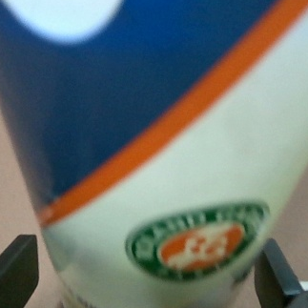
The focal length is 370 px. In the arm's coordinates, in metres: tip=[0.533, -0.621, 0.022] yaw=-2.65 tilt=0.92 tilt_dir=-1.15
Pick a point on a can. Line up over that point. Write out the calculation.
Can: at (177, 127)
Going straight down, the gripper lands at: (146, 284)
Gap right in the image ≈ 0.004 m
Gap up in the image ≈ -0.022 m (measured parallel to the ground, though from here the point appears above the landing spot)
Image right, in the arm's axes = (cos(yaw), sin(yaw)) = (cos(-2.65), sin(-2.65)) = (-0.882, -0.472)
Image up, in the arm's axes = (-sin(yaw), cos(yaw)) = (0.472, -0.882)
Move = gap right × image right + gap up × image up = 0.004 × (-0.882, -0.472) + (-0.022) × (0.472, -0.882) = (-0.014, 0.018) m
Target = tip + move = (0.533, -0.621) + (-0.014, 0.018) = (0.519, -0.603) m
Distance to move = √((-0.014)² + 0.018²) = 0.023 m
Lined up before the move (within 0.02 m)? 0.023 ≥ 0.02, so no
